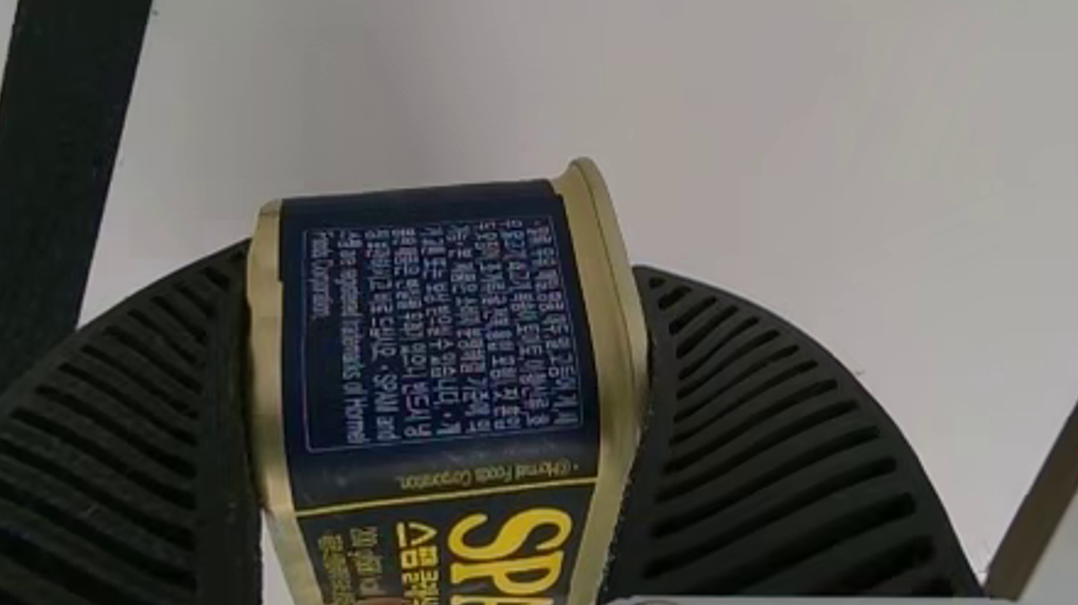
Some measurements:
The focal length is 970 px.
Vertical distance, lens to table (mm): 215
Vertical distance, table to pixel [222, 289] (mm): 101
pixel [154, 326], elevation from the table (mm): 109
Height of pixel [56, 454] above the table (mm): 130
